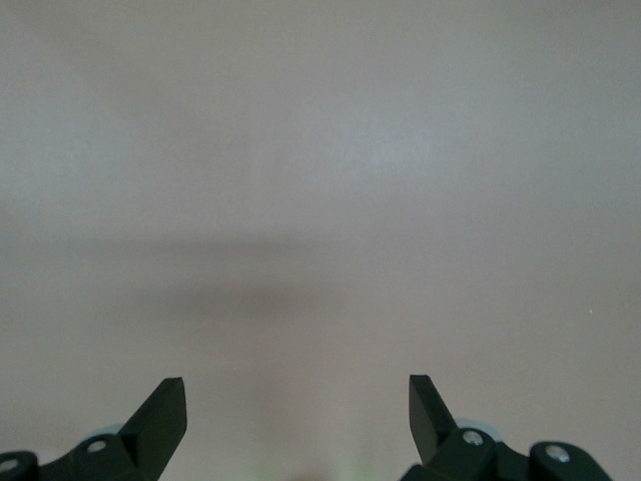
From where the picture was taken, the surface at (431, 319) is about 26 in away.
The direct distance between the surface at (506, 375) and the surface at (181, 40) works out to 30 in.
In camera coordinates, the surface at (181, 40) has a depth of 23 in.
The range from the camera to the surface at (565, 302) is 25 in.
